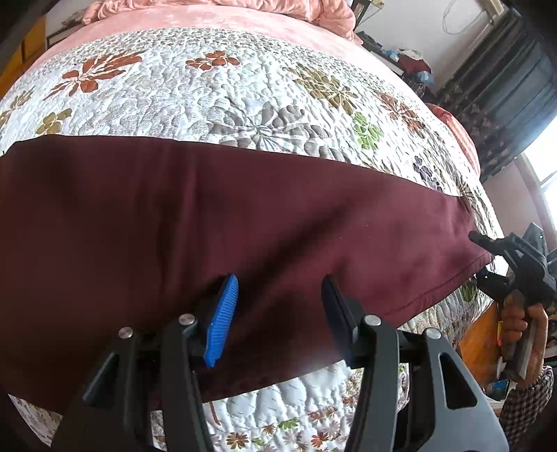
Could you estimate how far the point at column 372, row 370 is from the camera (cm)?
It's about 4.9 centimetres away.
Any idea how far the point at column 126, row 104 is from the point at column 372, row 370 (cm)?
Around 27.2 centimetres, point to point.
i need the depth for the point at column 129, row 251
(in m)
0.103 metres, roughly.
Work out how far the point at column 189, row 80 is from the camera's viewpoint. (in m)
I'd estimate 0.192 metres.
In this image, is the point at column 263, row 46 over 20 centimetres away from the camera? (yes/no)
Yes.
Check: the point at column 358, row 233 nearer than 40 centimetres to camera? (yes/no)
Yes.
